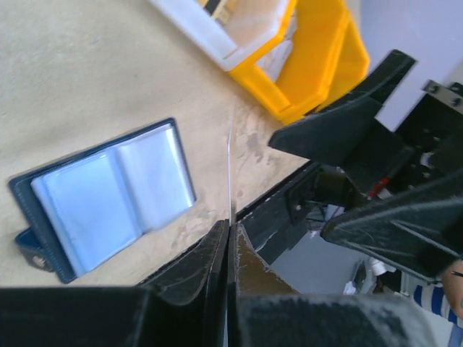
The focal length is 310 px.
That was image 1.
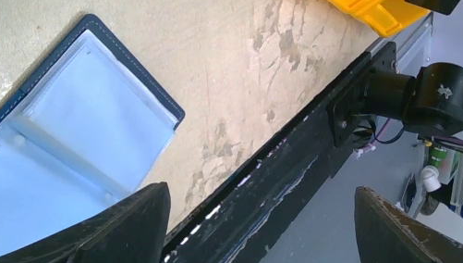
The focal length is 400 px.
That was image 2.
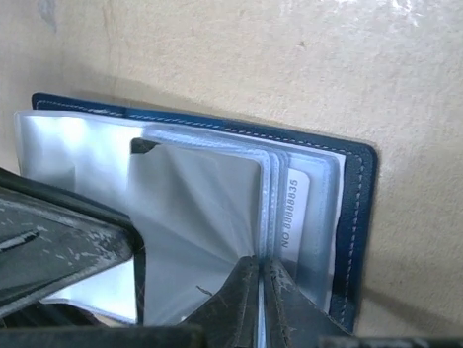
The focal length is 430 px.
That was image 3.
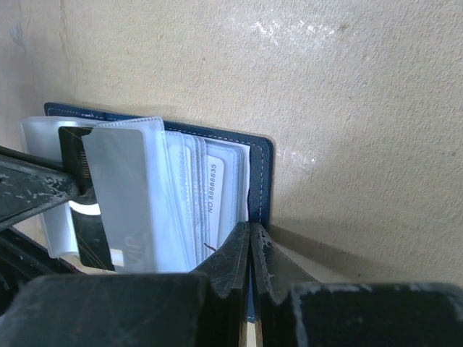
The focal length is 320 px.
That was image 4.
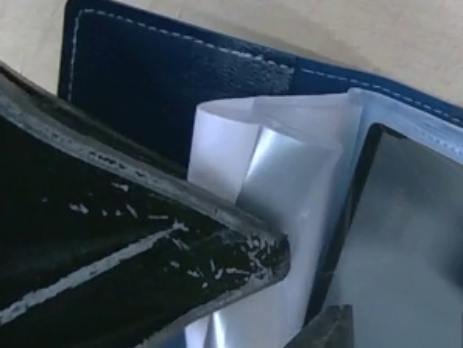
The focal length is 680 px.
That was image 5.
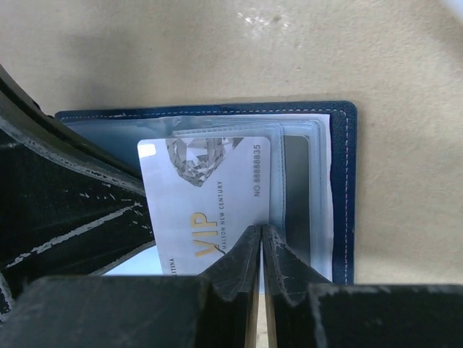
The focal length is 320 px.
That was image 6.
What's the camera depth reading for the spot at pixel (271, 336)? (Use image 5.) Somewhere near 17.9 centimeters.
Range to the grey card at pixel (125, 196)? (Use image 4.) The grey card at pixel (125, 196) sits about 17.1 centimeters away.
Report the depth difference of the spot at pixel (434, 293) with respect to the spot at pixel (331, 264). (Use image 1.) The gap is 65.7 centimeters.
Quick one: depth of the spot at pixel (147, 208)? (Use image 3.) About 17.4 centimeters.
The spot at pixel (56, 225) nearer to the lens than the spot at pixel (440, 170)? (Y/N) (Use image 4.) N
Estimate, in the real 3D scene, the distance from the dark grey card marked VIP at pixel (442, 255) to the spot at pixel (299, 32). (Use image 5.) It's about 7.4 centimeters.
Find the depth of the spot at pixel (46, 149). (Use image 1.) Somewhere near 25.3 centimeters.
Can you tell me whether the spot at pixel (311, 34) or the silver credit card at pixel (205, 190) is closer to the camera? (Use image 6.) The spot at pixel (311, 34) sits closer.
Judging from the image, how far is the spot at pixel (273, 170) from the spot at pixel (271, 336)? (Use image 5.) I'd say 4.7 centimeters.
